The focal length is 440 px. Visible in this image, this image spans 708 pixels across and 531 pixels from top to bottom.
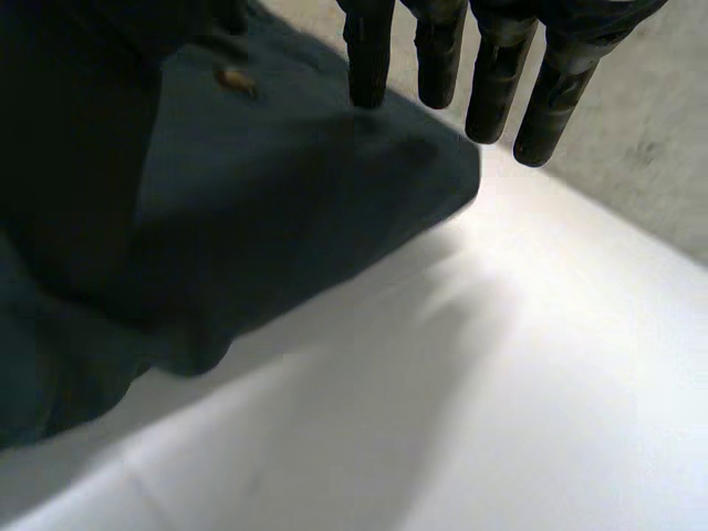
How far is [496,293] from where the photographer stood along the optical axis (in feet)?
1.033

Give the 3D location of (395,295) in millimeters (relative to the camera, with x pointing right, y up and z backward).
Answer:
(30, -22, -290)

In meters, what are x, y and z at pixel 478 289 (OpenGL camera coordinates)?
(0.092, -0.020, -0.314)

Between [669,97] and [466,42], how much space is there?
24.1 cm

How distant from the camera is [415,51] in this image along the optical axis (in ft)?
1.976

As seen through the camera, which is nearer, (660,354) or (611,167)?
(660,354)

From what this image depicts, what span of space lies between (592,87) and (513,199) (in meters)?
0.180

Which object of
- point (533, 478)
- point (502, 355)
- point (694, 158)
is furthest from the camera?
point (694, 158)

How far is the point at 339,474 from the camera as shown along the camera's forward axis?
7.72 inches

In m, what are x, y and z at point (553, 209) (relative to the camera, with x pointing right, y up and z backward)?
(0.206, 0.053, -0.438)

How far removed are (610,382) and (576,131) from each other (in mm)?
338

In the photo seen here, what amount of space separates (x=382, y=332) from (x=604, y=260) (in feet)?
0.782

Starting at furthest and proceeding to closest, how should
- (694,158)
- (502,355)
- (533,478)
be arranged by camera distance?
(694,158), (502,355), (533,478)

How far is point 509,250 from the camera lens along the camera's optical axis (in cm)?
36.1

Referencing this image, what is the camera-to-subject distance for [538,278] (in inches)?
13.32

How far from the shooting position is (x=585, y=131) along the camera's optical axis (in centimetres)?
49.9

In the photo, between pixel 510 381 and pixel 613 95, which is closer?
pixel 510 381

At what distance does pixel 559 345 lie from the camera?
28.8 cm

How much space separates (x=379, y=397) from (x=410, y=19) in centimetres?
54.9

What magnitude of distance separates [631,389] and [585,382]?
0.109ft

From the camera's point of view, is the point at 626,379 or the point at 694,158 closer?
the point at 626,379

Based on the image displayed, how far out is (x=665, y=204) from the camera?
470mm

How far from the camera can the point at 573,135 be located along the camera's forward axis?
0.508 metres
